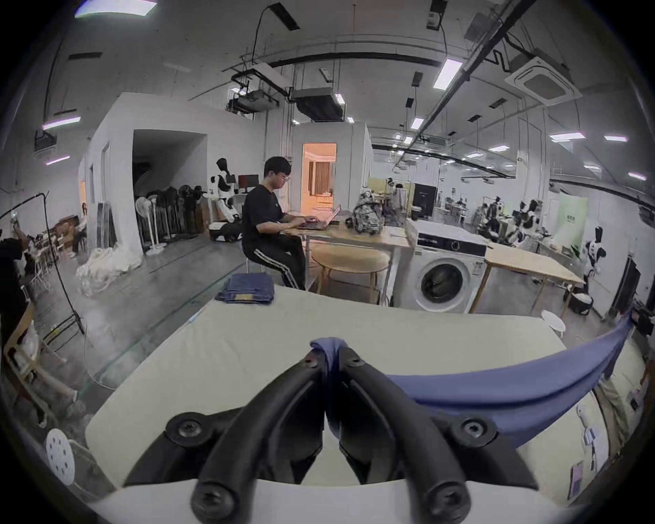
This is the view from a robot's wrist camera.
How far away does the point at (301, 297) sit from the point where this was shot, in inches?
About 37.8 inches
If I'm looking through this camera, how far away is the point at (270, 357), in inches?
About 23.4 inches
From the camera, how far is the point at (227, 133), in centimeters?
About 398.8 centimeters
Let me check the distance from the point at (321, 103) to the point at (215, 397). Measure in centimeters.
About 569.8 centimeters
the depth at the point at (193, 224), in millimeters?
About 3745 millimeters
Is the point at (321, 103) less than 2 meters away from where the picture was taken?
No
